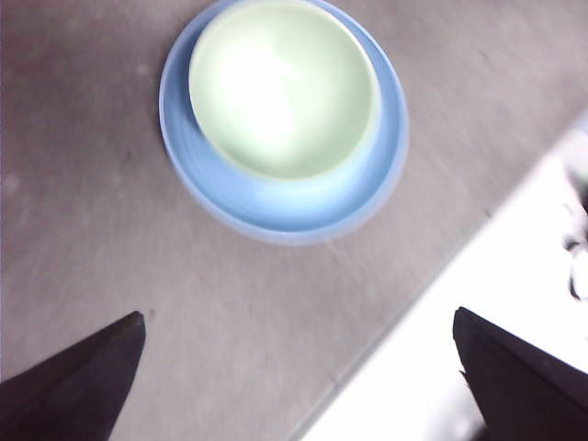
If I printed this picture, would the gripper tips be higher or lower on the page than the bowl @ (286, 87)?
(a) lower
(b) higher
a
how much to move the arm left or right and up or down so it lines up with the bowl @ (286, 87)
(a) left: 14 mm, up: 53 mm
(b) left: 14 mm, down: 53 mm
a
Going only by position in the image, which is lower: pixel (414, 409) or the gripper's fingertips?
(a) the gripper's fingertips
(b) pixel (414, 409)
b
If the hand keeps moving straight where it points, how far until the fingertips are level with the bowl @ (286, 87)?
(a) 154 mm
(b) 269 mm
b
